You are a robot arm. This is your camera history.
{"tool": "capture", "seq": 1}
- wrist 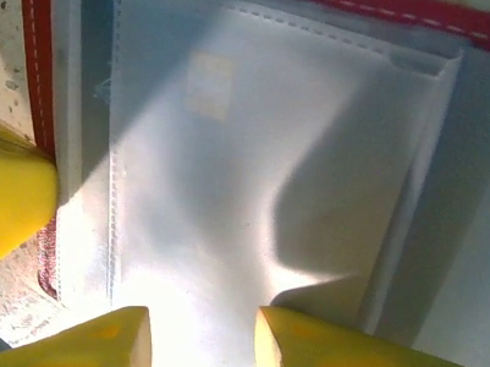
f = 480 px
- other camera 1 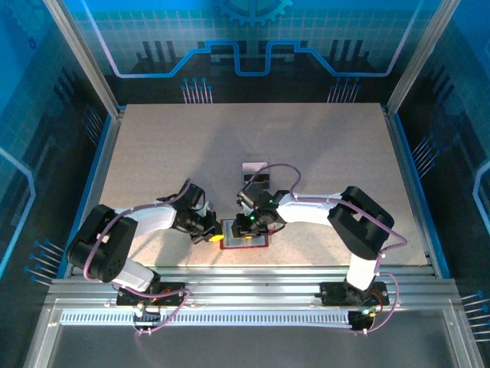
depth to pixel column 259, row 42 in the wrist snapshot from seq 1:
78 mm
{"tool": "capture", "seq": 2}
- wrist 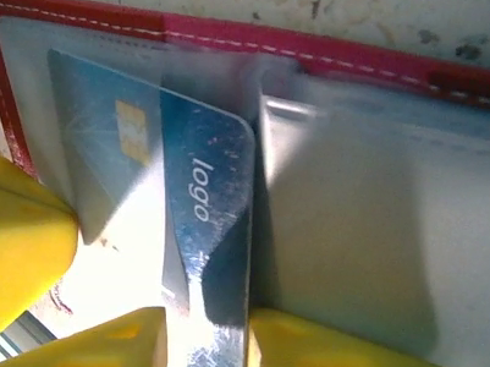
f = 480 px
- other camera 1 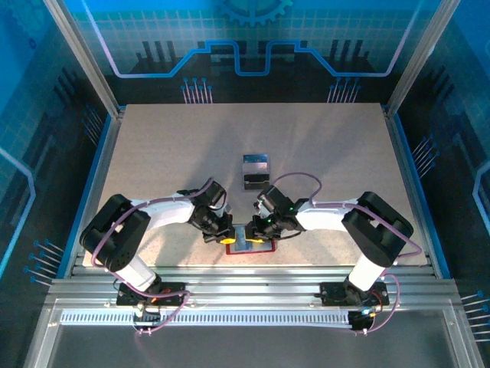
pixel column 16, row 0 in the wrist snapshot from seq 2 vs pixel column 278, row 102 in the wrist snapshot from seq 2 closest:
pixel column 278, row 102 in the wrist snapshot from seq 2
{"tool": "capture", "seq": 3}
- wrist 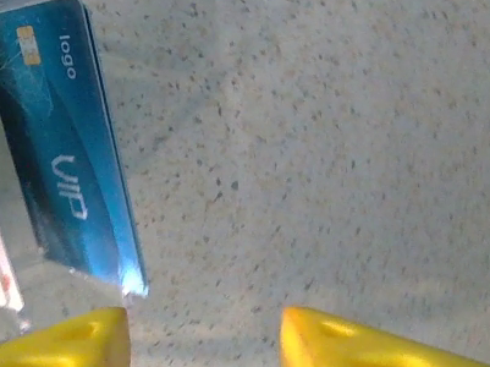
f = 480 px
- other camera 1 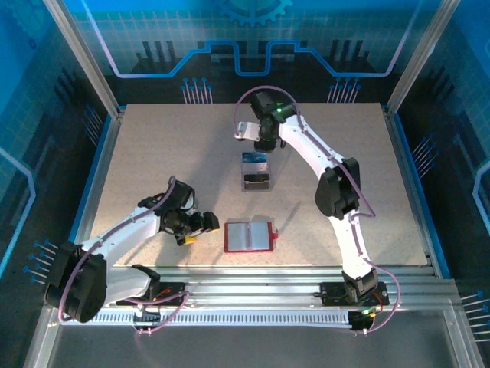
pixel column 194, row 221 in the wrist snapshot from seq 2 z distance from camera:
87 mm
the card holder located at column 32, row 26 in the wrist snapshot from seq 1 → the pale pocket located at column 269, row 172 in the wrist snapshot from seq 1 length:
63 mm
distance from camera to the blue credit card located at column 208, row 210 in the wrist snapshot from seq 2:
83 mm
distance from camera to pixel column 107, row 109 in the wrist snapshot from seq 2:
91 mm
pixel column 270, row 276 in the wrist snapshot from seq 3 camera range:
259 mm
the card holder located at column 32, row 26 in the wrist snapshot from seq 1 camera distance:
101 mm
